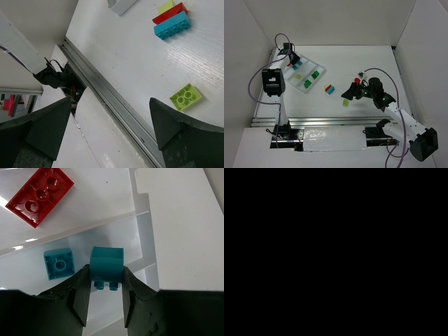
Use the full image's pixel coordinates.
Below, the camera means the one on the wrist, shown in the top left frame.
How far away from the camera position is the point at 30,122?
0.262 feet

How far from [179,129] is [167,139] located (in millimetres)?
22

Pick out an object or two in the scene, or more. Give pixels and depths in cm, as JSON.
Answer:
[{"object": "metal rail", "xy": [115, 105], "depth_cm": 39.7}, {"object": "yellow brick", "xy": [166, 6], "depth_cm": 27.9}, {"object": "lime brick", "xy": [185, 97], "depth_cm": 24.3}, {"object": "red brick", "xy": [169, 13], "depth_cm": 27.3}, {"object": "blue brick", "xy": [172, 25], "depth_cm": 26.5}]

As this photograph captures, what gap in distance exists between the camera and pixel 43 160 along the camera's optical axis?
0.093 meters

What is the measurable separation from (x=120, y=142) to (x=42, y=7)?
65.5cm

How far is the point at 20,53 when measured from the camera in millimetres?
381

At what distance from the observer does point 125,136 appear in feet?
1.145

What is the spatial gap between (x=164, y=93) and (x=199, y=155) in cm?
24.0

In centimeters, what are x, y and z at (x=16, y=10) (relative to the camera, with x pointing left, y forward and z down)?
(41.5, 57.1, -30.6)

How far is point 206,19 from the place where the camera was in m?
0.252

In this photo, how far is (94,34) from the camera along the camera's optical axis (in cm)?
50.5

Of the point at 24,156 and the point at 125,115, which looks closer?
the point at 24,156

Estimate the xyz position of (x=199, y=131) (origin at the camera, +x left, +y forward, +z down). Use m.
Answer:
(-0.038, 0.061, 0.022)

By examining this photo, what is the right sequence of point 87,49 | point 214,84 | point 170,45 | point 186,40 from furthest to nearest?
point 87,49 > point 170,45 > point 186,40 > point 214,84

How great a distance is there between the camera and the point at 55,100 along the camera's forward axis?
2.204 ft

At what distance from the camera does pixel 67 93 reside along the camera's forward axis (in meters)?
0.583

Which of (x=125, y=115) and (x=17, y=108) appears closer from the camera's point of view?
(x=125, y=115)

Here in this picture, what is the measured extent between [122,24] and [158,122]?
0.354 metres
